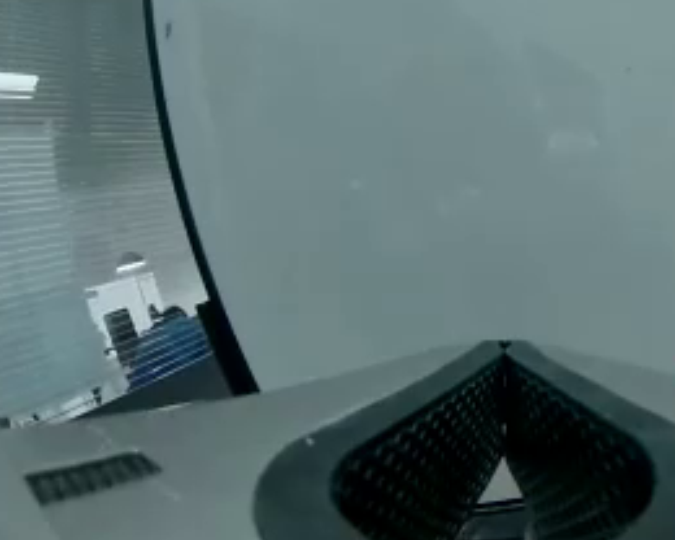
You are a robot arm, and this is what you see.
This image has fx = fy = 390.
Roughly how far is the spot at pixel (x=634, y=359) from the spot at pixel (x=229, y=221) in the actual scene (centimeters)? No need to be exact.
Estimated: 41 cm.

Guess how far the spot at pixel (x=582, y=159) is from the lens. Measure in centimeters. No need to be exact.
I'd estimate 24 cm.

Quick one: depth of the spot at pixel (x=159, y=247) (centimeters)? No need to be exact.
Roughly 126 cm.

